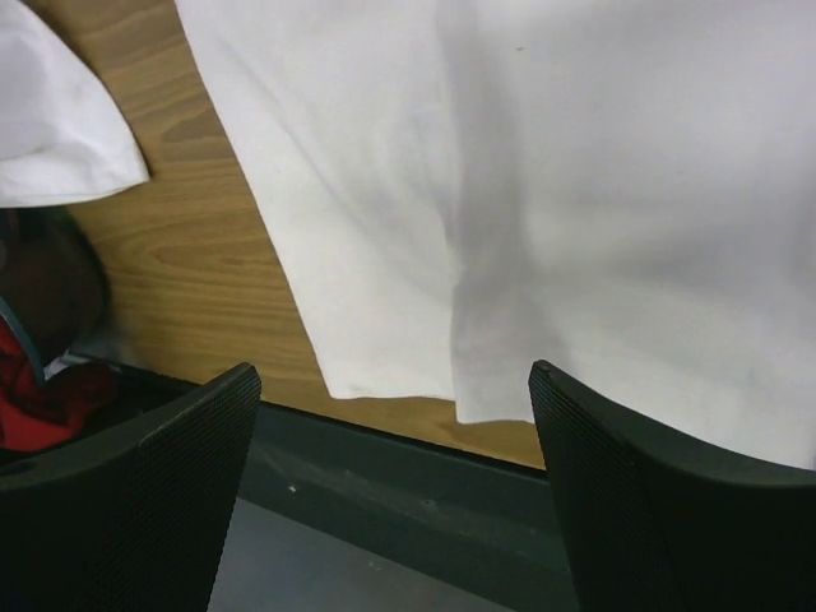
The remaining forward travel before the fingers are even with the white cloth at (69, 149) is 18.0 centimetres.
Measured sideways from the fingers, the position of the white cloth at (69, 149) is 19.5 centimetres to the left.
